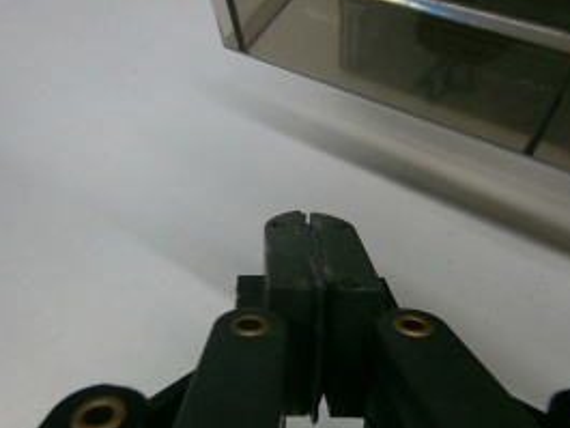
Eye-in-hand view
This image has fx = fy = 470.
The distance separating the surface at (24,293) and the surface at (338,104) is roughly fifteen centimetres.
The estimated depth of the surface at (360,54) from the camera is ten centimetres.
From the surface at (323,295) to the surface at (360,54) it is five centimetres.
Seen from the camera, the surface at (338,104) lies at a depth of twenty centimetres.
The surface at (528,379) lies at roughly fourteen centimetres from the camera.
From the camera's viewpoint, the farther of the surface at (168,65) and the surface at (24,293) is the surface at (168,65).
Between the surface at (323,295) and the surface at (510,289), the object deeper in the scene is the surface at (510,289).
